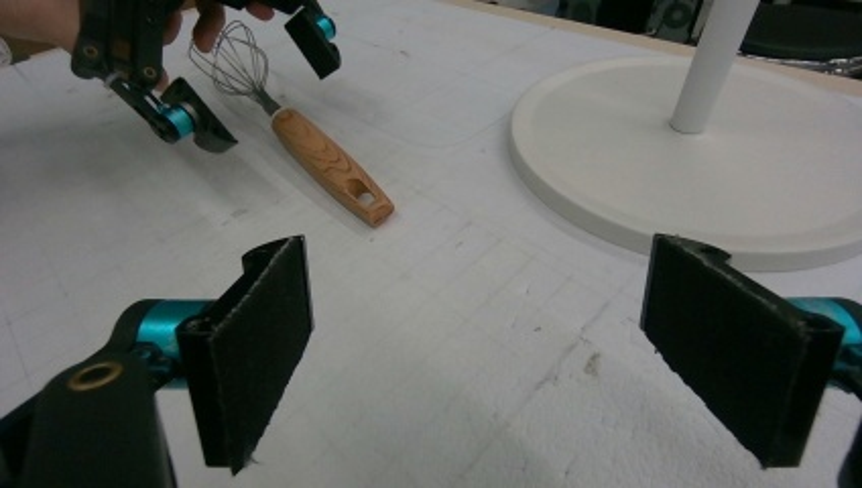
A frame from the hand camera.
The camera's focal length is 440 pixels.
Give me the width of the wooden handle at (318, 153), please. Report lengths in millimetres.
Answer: 23 millimetres
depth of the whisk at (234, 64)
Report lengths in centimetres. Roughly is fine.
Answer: 41 centimetres
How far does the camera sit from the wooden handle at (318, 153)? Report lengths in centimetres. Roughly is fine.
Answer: 26 centimetres
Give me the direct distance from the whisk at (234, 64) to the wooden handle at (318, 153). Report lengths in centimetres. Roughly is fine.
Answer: 23 centimetres
